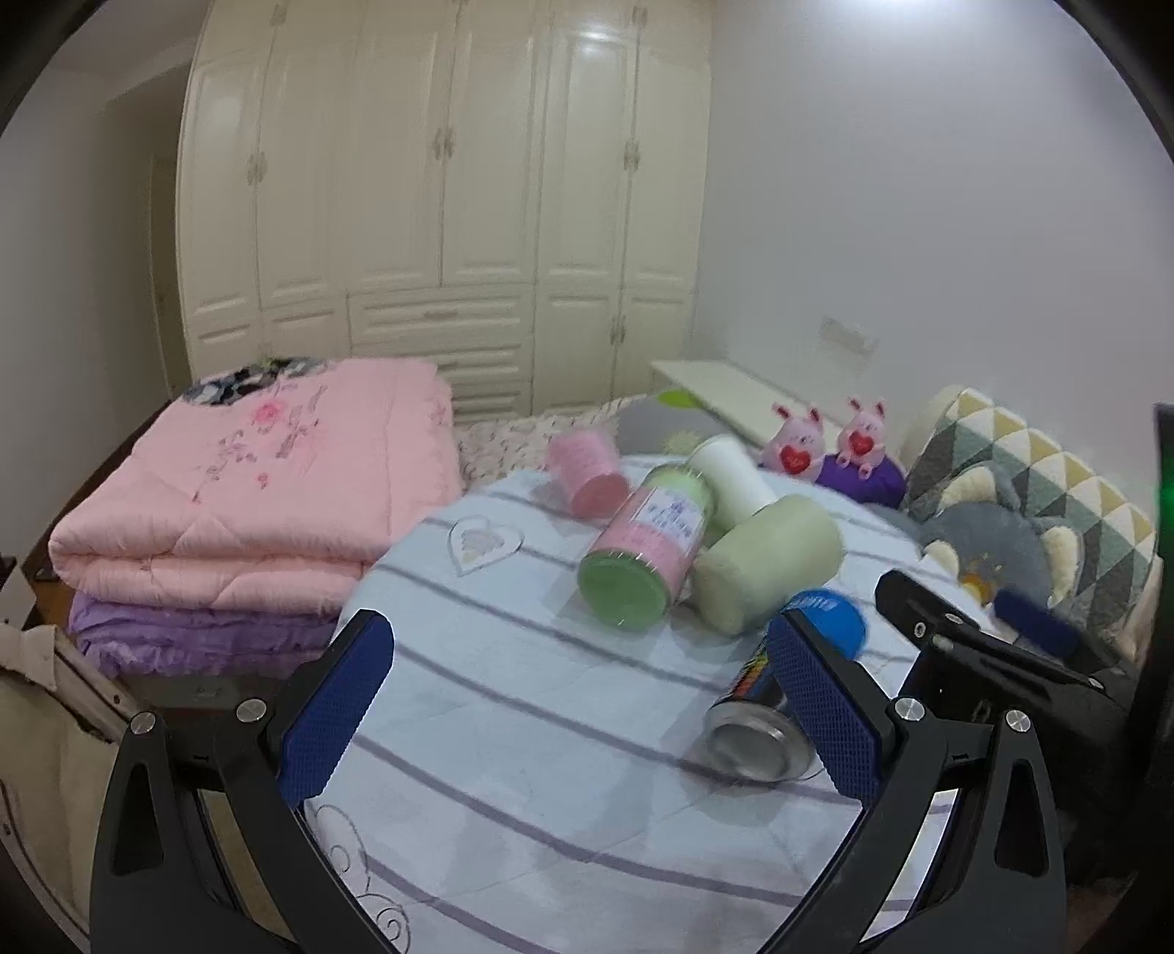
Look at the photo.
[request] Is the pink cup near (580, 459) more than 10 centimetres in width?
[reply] no
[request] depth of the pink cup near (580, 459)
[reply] The pink cup near (580, 459) sits about 0.39 metres away.
